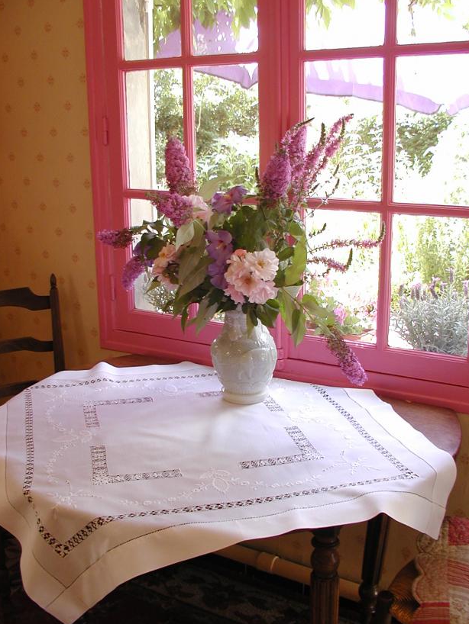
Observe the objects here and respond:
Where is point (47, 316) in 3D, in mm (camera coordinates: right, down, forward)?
(-732, 20, 2841)

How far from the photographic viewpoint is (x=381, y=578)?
7.35ft

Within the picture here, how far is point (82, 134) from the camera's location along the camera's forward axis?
2.55 m

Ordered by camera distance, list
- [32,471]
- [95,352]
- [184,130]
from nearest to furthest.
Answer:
[32,471] < [184,130] < [95,352]

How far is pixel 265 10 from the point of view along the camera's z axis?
2.08 metres

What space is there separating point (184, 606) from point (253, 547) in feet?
0.99

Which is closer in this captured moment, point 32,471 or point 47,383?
point 32,471

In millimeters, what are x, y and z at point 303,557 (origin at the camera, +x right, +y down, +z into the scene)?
(227, 807, 2380)

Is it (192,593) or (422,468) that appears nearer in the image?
(422,468)

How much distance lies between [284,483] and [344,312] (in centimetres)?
74

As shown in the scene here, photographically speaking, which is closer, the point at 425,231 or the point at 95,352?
the point at 425,231

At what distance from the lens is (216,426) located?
5.97 feet

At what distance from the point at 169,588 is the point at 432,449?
3.74ft

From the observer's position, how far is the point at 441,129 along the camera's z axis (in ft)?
6.28

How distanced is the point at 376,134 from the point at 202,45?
63cm

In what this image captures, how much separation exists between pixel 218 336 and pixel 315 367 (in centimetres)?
40

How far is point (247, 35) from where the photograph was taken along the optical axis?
2.15 metres

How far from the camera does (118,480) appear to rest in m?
1.57

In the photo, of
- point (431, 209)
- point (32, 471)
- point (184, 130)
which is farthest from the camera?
point (184, 130)

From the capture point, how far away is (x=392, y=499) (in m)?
1.51

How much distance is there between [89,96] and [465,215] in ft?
4.36

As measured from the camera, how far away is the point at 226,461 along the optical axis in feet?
5.40

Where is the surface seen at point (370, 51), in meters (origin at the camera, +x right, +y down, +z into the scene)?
(0.37, -0.70, 1.96)
